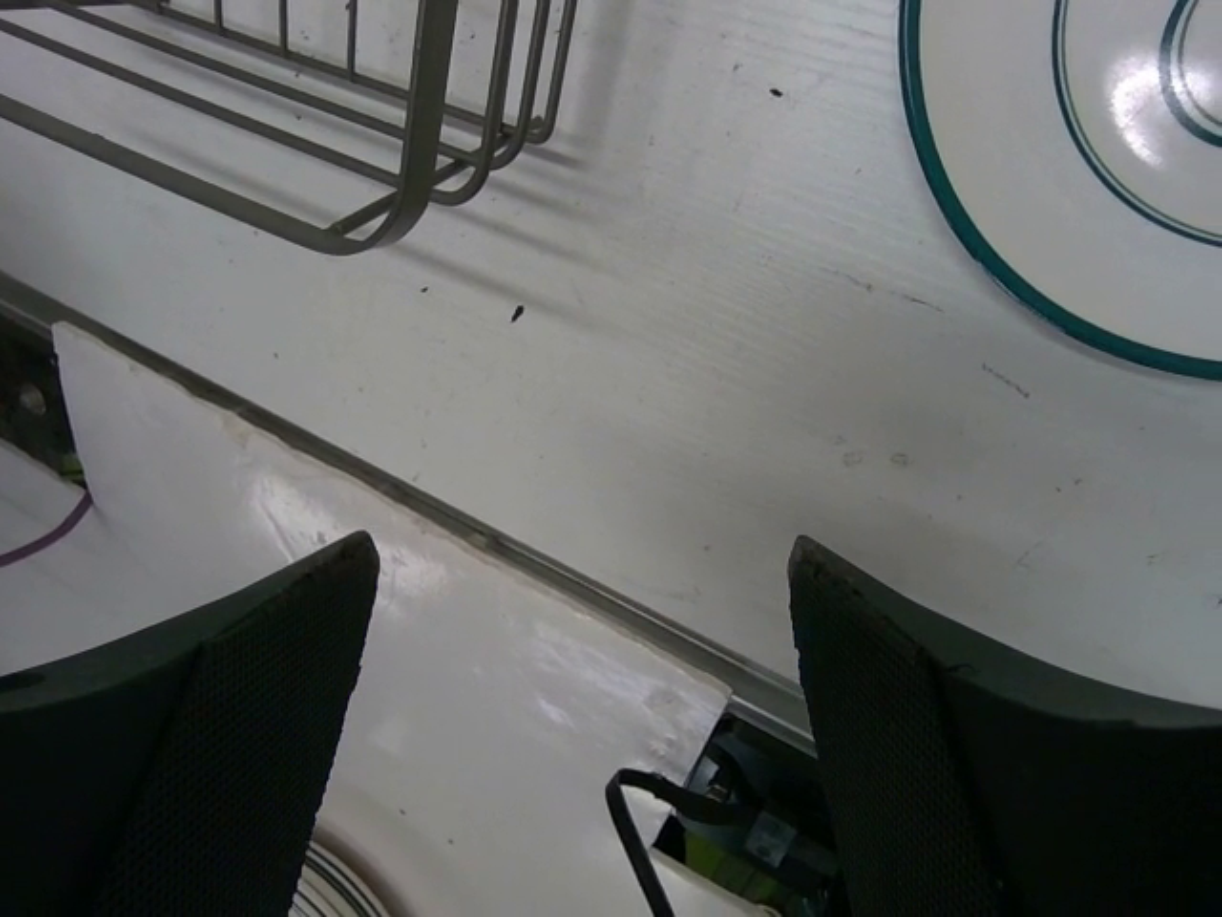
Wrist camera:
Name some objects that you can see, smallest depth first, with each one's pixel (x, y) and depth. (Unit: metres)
1. white plate green rim: [959, 220]; 0.194 m
2. gray wire rack: [449, 151]; 0.222 m

